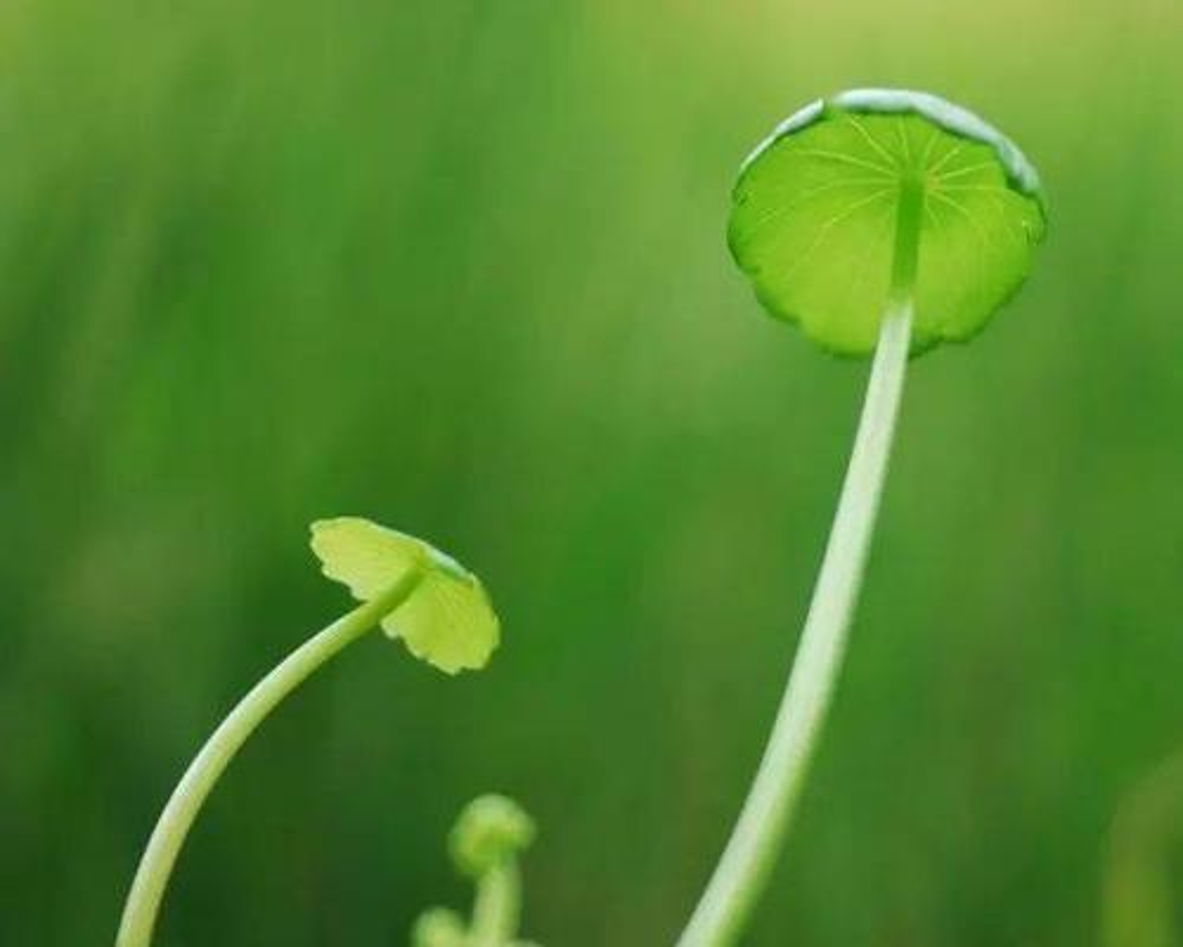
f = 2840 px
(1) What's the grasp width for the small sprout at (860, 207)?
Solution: About 0.8 inches
